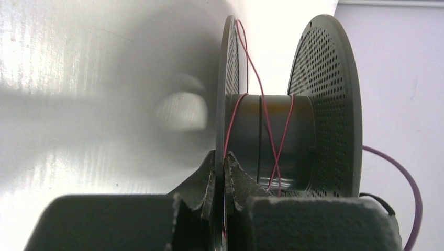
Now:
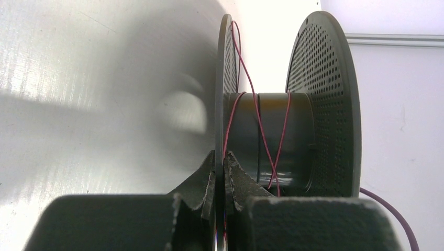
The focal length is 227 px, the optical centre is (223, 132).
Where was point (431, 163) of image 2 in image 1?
[437, 133]
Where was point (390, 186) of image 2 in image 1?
[394, 155]
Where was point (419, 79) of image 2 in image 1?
[437, 45]
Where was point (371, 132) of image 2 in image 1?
[379, 101]
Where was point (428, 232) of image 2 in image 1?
[426, 197]
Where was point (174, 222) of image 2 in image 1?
on the gripper
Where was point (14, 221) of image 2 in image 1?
hidden
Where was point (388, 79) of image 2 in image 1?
[403, 45]
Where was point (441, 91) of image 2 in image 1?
out of view
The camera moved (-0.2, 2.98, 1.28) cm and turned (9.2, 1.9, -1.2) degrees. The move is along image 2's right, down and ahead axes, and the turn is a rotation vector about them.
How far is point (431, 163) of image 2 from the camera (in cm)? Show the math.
Same point in image 1: (437, 133)
Lens distortion: too large to triangulate
Depth by eye ≈ 68.1 cm
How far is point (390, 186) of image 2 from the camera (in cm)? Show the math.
Same point in image 1: (394, 155)
Lens distortion: small
With the camera's turn undone = (394, 155) rotated by (-9.2, -1.9, 1.2) degrees = (387, 195)
Parallax in y = 195 - 186 = 9 px, too small to triangulate
Depth by eye ≈ 70.9 cm
